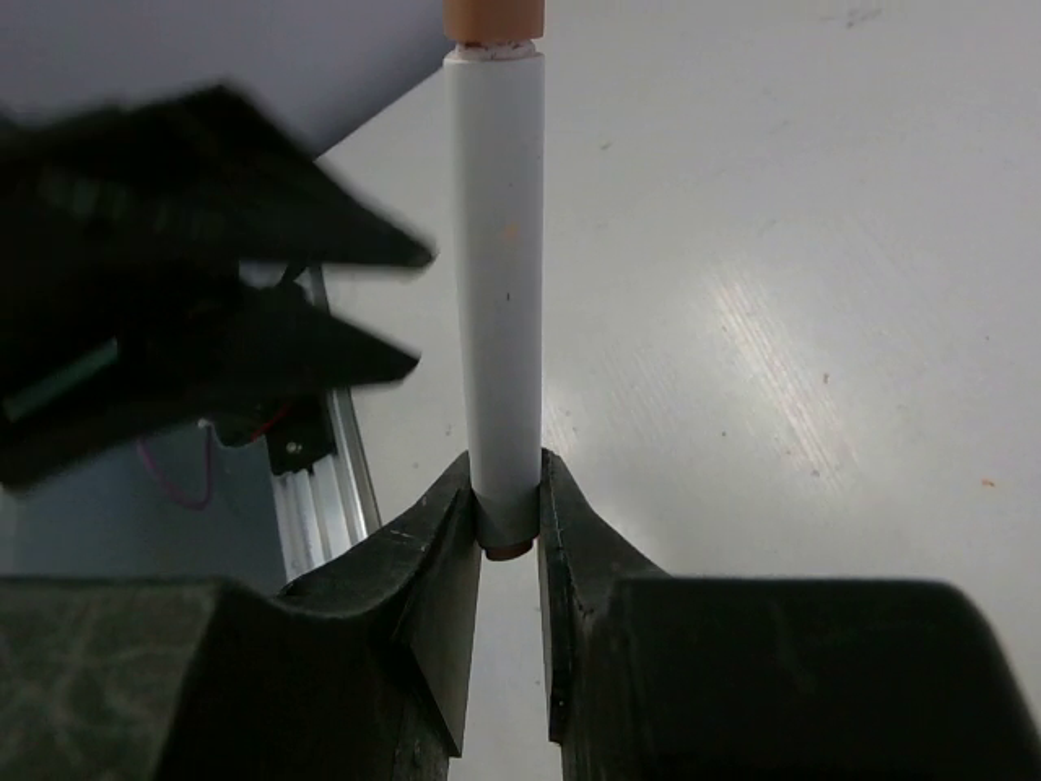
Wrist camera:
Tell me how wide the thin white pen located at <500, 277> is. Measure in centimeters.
1.2 cm
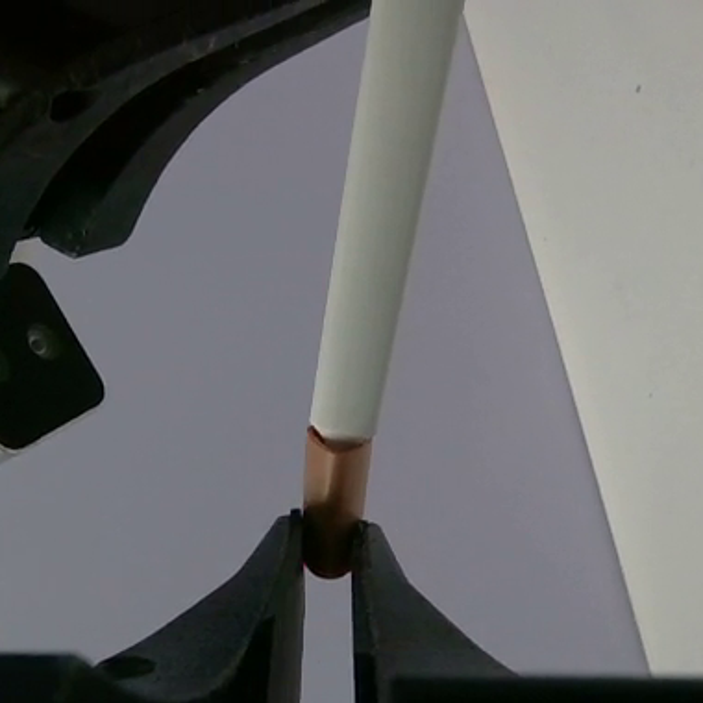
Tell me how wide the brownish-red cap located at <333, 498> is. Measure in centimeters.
1.1 cm
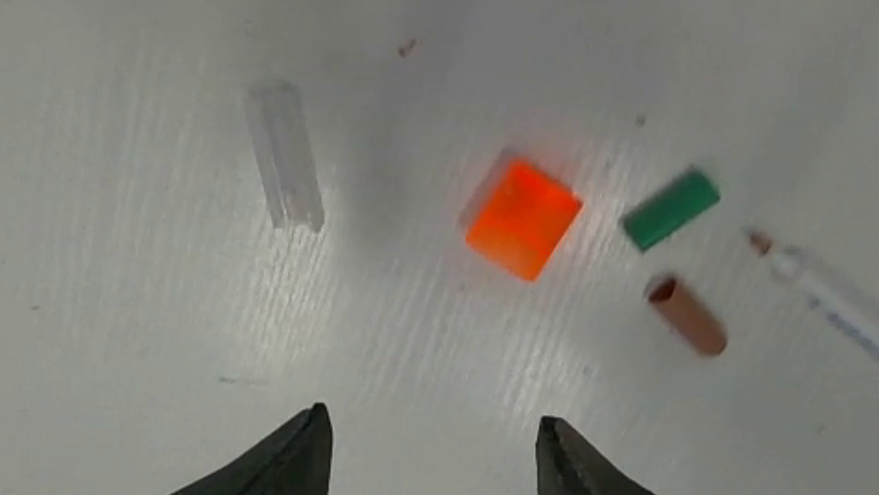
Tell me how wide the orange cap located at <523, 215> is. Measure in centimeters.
2.6 cm
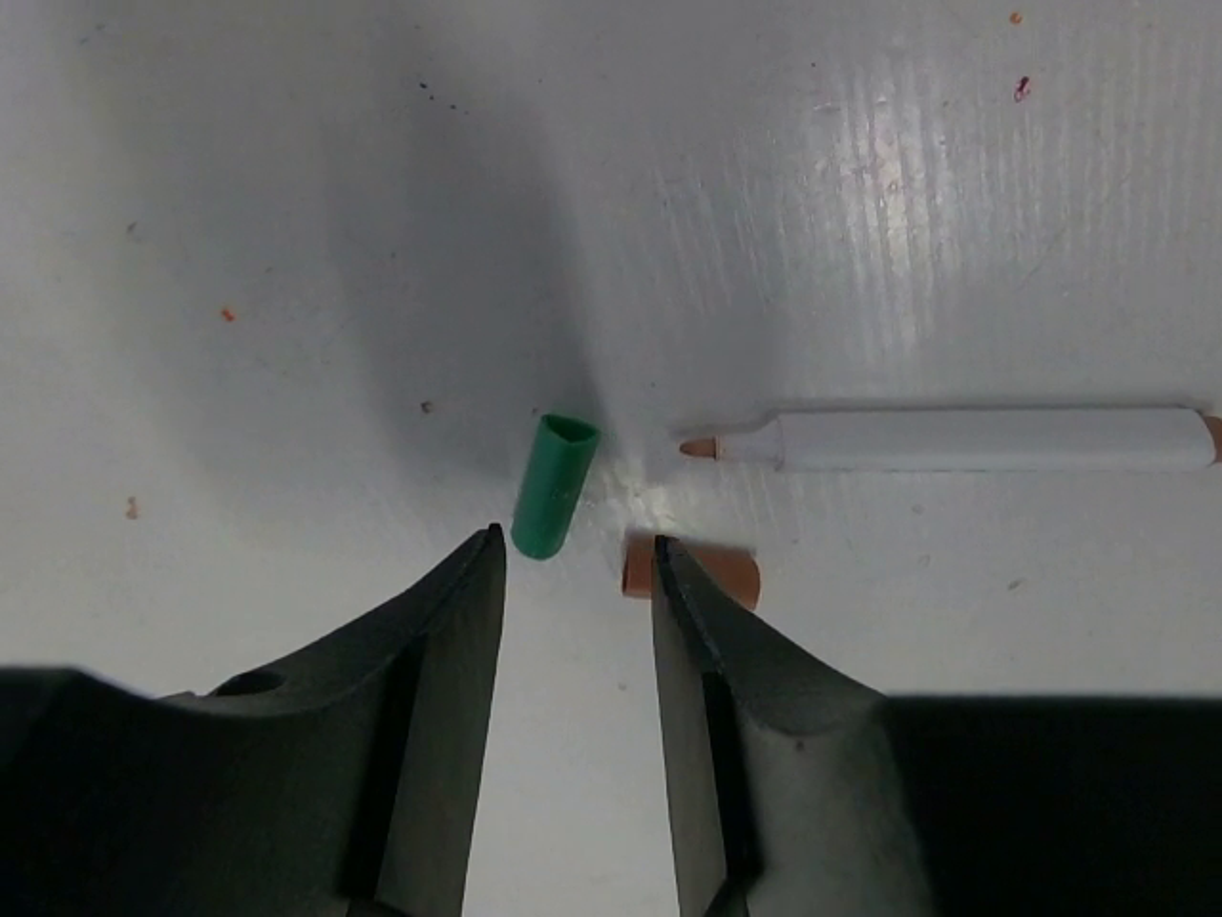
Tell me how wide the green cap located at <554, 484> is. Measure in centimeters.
1.3 cm
